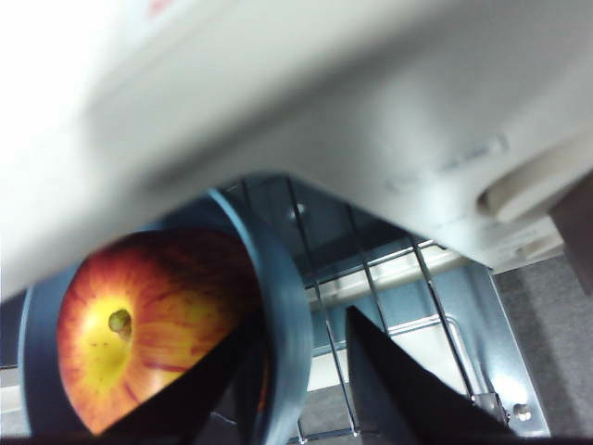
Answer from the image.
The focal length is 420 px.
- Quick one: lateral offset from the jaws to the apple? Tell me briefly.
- Looks like 1.7 in to the left.
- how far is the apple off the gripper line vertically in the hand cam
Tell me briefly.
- It's 0.3 in up.
